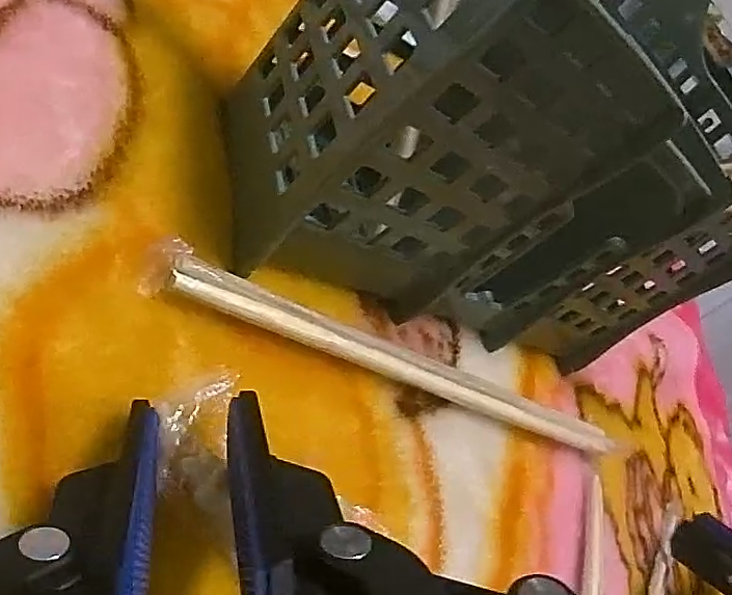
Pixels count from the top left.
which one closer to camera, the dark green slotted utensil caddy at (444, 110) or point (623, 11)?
The dark green slotted utensil caddy at (444, 110) is nearer the lens.

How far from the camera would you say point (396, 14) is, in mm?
Maybe 135 millimeters.

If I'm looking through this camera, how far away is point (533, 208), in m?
I'd say 0.167 meters.

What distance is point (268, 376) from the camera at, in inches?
5.9 inches.

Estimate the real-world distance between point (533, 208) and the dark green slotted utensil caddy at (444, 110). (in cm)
Somewhere around 4.6 centimeters.

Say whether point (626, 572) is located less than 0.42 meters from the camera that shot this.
Yes

